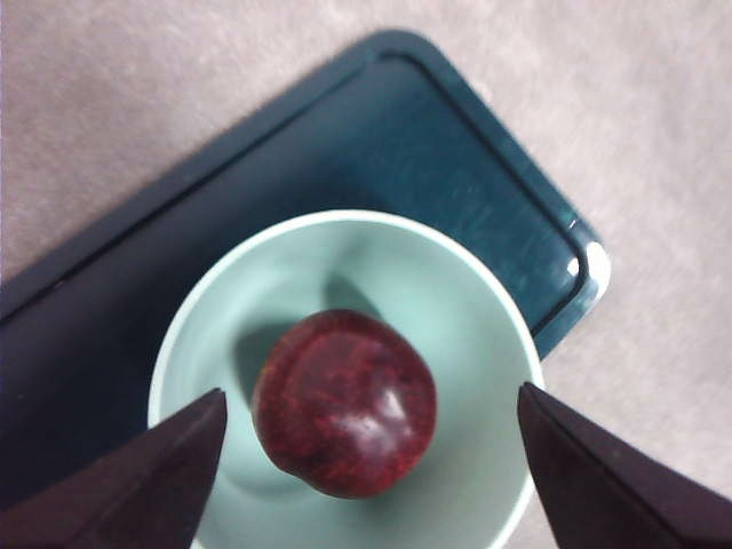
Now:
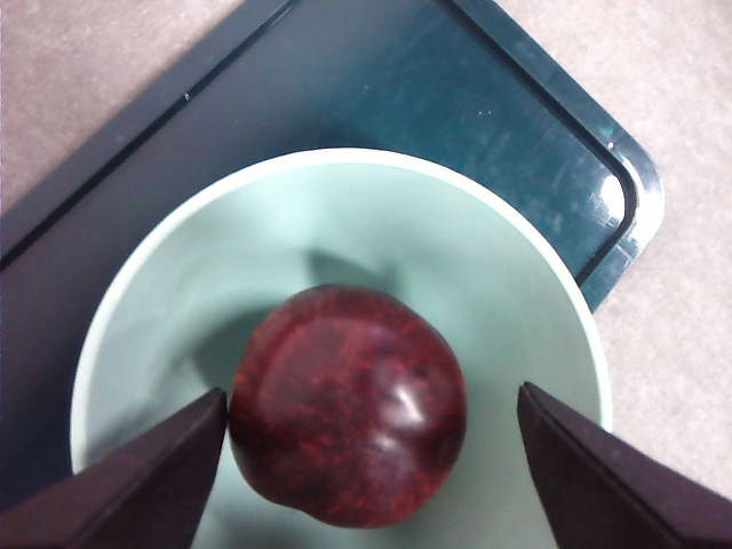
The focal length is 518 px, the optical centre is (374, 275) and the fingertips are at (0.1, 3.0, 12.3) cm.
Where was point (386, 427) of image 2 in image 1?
[377, 414]
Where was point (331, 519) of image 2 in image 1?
[325, 485]
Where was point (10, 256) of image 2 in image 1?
[89, 260]
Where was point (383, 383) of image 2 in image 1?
[379, 383]
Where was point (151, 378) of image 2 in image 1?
[200, 364]
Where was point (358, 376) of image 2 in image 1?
[361, 375]
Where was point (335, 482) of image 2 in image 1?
[335, 452]
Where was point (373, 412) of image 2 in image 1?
[370, 403]
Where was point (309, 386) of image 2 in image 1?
[325, 378]
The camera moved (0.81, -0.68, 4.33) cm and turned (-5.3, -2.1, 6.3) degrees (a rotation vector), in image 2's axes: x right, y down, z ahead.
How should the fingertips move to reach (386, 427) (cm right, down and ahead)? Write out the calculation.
Same point in image 1: (377, 414)
Lens distortion: small
With the camera's turn undone = (377, 414) rotated by (5.3, 2.1, -6.3) degrees = (408, 362)
Parallax in y = 362 − 427 = -65 px
Pixels from centre = 362 − 275 = 87 px
Depth = (focal length × move down − pixels from centre × move ahead) ÷ parallax = (518 × (-0.68) − 87 × 4.33) ÷ (-65) = (-352.24 − 376.71) ÷ (-65) = -728.95 ÷ (-65) = 11.2 cm
Right of the camera = (x − centre x) × depth ÷ focal length = (386 − 374) × 11.2 ÷ 518 = 0.3 cm
Down from the camera = (y − centre y) × depth ÷ focal length = (427 − 275) × 11.2 ÷ 518 = 3.3 cm
Offset = (right, down, depth) − fingertips = (0.3, 3.3, 11.2) − (0.1, 3.0, 12.3) = (0.2, 0.3, -1.1) cm
Between the fingers? yes
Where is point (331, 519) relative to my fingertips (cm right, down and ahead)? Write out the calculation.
Same point in image 1: (325, 485)
Lens distortion: small
With the camera's turn undone = (325, 485) rotated by (5.3, 2.1, -6.3) degrees = (365, 434)
Parallax in y = 434 − 519 = -85 px
Pixels from centre = 434 − 275 = 159 px
Depth = (focal length × move down − pixels from centre × move ahead) ÷ parallax = (518 × (-0.68) − 159 × 4.33) ÷ (-85) = (-352.24 − 688.47) ÷ (-85) = -1040.71 ÷ (-85) = 12.2 cm
Right of the camera = (x − centre x) × depth ÷ focal length = (331 − 374) × 12.2 ÷ 518 = -1.0 cm
Down from the camera = (y − centre y) × depth ÷ focal length = (519 − 275) × 12.2 ÷ 518 = 5.7 cm
Offset = (right, down, depth) − fingertips = (-1.0, 5.7, 12.2) − (0.1, 3.0, 12.3) = (-1.1, 2.7, -0.1) cm
Between the fingers? no
